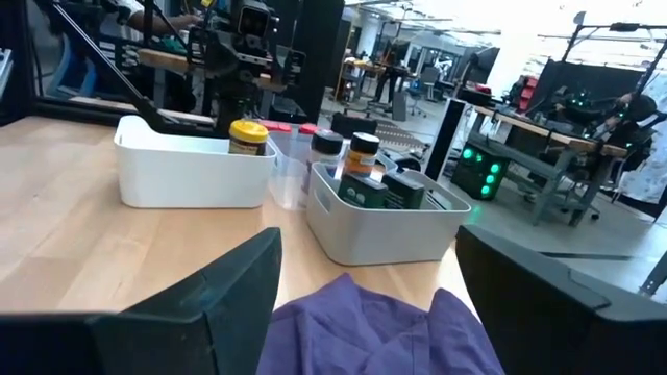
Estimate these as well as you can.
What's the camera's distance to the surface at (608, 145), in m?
approximately 3.72 metres
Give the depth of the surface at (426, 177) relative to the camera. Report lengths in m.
approximately 0.53 metres
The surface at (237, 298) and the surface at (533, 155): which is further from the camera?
the surface at (533, 155)
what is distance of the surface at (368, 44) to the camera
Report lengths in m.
approximately 5.11 metres
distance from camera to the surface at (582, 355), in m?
approximately 0.06 metres
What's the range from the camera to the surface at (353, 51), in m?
approximately 5.15 metres
